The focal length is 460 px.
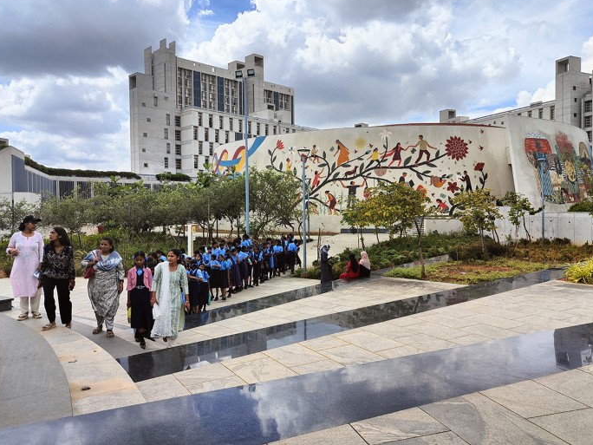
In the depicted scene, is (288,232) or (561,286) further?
(288,232)

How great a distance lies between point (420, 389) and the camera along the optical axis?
4858mm

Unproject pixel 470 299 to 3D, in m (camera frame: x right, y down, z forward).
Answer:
(3.75, 1.66, 9.98)

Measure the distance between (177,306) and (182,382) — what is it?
161cm

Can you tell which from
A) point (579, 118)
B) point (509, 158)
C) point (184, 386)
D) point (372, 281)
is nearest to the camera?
point (184, 386)

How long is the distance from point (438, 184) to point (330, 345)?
80.4ft

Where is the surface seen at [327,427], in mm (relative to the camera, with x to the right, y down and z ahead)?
(266, 1766, 3998)

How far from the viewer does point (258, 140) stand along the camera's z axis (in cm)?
3578

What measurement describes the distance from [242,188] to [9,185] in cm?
1611

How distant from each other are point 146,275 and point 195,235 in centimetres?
2959

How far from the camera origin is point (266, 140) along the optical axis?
3500 centimetres

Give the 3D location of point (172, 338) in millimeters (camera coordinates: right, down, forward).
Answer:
(-1821, 1700, 6779)

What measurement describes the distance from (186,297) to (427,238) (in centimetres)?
1740

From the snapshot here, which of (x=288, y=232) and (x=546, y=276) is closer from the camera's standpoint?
(x=546, y=276)

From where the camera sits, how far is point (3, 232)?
27939mm

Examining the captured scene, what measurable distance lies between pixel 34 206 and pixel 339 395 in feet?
87.1

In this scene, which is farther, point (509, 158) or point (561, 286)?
point (509, 158)

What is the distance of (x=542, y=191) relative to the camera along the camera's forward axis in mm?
28454

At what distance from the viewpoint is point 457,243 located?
66.4ft

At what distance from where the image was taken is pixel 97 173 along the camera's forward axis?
56.4 meters

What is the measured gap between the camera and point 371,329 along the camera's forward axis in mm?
7608

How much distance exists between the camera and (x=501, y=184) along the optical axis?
3021 cm

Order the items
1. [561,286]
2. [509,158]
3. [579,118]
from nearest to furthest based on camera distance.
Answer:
[561,286]
[509,158]
[579,118]
